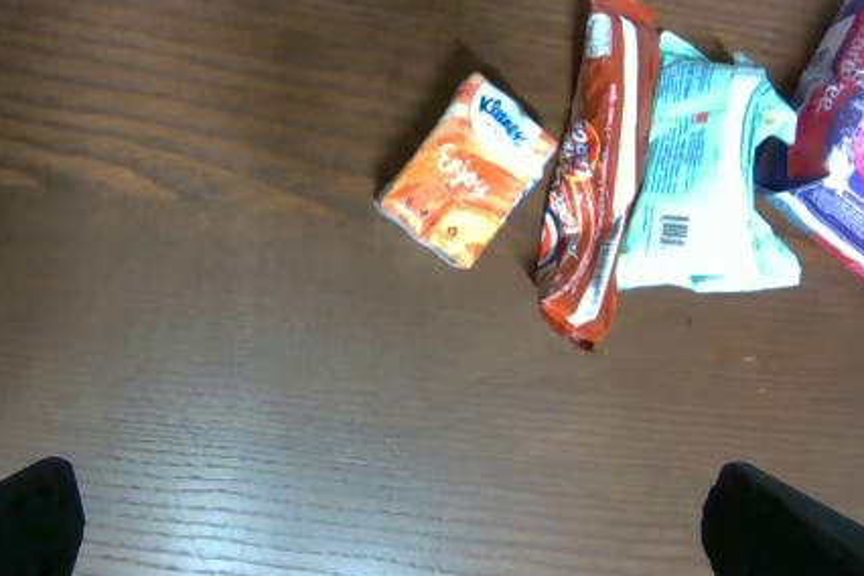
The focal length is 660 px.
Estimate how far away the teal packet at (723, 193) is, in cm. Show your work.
Actual size: about 10.6 cm
Endpoints: (705, 292), (749, 61)
Size in the image = sqrt((749 - 705)^2 + (292 - 61)^2) = 235 px
Distance from the camera = focal length * actual size / size in the image = 660 * 10.6 / 235 = 29.8 cm
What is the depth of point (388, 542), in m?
0.31
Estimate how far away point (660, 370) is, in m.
0.33
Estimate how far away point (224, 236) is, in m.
0.30
